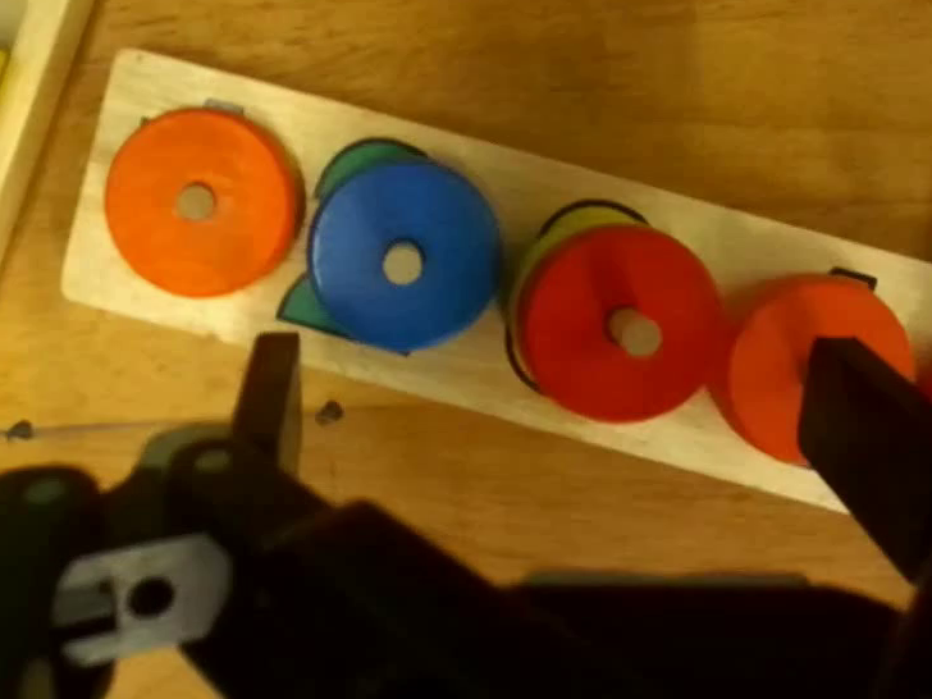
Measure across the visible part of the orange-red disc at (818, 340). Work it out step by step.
True size ≈ 3.6 cm
Opposite edges: (724, 419), (875, 294)
Apparent size = √((875 − 724)² + (419 − 294)²) = 196 px
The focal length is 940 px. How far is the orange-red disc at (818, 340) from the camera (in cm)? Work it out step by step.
Distance from the camera = focal length × true size ÷ apparent size = 940 × 3.6 ÷ 196 = 17.3 cm
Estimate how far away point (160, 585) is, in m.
0.113
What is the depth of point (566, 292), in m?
0.165
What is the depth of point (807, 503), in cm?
20.2
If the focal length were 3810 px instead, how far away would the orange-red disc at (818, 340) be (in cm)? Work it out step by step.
Distance from the camera = focal length × true size ÷ apparent size = 3810 × 3.6 ÷ 196 = 70.0 cm
